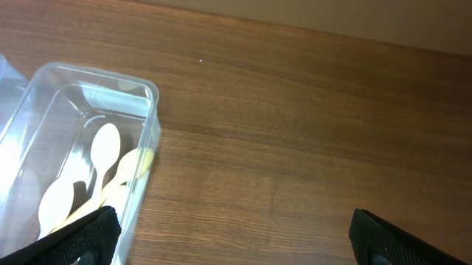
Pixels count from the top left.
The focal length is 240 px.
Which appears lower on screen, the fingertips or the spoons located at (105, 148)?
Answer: the fingertips
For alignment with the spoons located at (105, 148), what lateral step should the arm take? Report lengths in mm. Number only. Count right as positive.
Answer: -170
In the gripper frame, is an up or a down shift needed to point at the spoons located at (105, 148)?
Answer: down
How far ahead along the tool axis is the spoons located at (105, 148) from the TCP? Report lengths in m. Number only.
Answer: 0.203
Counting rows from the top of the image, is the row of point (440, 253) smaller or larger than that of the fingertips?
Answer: larger
